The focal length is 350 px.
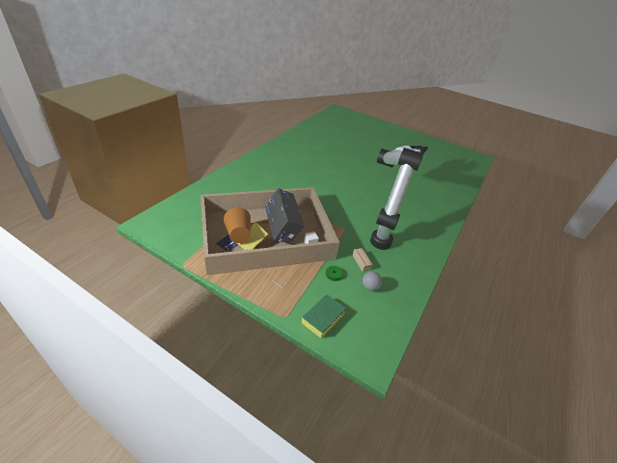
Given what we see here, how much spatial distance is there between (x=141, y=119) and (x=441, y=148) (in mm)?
1578

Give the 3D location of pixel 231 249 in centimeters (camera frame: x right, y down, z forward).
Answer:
(-24.2, 5.6, 111.4)

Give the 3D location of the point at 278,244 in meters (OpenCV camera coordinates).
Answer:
(-0.099, 0.043, 1.152)

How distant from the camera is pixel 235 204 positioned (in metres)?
1.244

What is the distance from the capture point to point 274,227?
112.9cm

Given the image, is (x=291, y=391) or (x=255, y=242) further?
(x=291, y=391)

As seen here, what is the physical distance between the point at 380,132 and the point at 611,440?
169.0 cm

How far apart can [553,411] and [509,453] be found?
1.057ft

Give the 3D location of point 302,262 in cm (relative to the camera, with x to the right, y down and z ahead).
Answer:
(-2.0, 9.8, 109.9)

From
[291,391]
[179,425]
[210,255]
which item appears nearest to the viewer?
[179,425]

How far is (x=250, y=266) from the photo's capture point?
1050 millimetres

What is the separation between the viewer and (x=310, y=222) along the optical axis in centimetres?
125.5

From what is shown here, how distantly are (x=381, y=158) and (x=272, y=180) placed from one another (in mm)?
445

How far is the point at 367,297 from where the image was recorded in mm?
1028

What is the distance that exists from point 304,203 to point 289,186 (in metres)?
0.139

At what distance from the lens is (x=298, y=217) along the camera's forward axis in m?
1.117

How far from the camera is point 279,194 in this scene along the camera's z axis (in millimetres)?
1159

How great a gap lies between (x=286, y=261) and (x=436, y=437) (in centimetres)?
96.1

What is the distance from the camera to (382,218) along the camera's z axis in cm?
112.4

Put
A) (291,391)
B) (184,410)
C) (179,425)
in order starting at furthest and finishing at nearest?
1. (291,391)
2. (179,425)
3. (184,410)

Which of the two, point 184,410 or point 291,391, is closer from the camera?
point 184,410

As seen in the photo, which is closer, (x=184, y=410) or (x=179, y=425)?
(x=184, y=410)

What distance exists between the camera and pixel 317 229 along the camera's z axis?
123.1cm
